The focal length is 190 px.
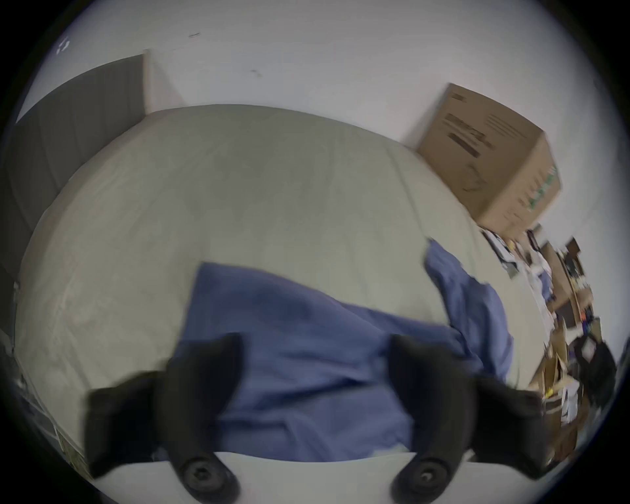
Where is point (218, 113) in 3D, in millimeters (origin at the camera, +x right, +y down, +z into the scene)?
(-372, -536, 518)

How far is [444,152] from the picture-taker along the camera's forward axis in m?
0.689

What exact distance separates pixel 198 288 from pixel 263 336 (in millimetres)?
88

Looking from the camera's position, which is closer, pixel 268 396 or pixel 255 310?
pixel 268 396

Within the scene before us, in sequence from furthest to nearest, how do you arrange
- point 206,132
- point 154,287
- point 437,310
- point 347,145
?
point 347,145, point 206,132, point 437,310, point 154,287

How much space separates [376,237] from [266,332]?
22.4 centimetres

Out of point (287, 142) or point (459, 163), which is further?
point (459, 163)

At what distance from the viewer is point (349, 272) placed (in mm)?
245

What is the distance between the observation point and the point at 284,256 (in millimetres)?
232

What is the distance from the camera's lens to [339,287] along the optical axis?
22.7cm

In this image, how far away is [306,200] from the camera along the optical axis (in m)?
0.307

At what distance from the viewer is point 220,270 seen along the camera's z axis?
7.61 inches

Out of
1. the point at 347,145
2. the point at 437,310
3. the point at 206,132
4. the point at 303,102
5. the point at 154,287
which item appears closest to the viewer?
the point at 154,287

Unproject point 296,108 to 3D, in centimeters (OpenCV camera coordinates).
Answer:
(-9.0, -67.7, 70.2)

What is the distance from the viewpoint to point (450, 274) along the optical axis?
0.947ft

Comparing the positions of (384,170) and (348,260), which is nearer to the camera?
(348,260)

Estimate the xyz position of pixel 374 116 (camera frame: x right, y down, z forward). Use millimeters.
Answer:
(298, -685, 748)

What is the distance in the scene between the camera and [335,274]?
9.32 inches

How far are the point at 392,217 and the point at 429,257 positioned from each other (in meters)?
0.109

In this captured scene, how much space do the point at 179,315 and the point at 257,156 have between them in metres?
0.347

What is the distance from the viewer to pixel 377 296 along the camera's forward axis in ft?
0.768

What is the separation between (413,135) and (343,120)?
1.376ft

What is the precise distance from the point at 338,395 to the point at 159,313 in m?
0.208
